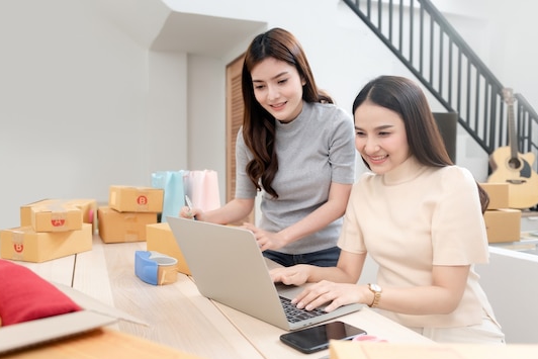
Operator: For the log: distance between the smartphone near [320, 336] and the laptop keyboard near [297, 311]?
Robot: About 0.13 m apart.
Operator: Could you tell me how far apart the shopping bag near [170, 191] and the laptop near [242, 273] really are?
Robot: It comes to 0.98 m.
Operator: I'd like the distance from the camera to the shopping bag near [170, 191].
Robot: About 2.25 m from the camera.
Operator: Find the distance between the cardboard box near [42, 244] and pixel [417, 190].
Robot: Roughly 1.06 m in a straight line.
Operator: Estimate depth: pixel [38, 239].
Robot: It's about 1.84 m away.
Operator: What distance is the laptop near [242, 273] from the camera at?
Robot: Estimated at 1.31 m.
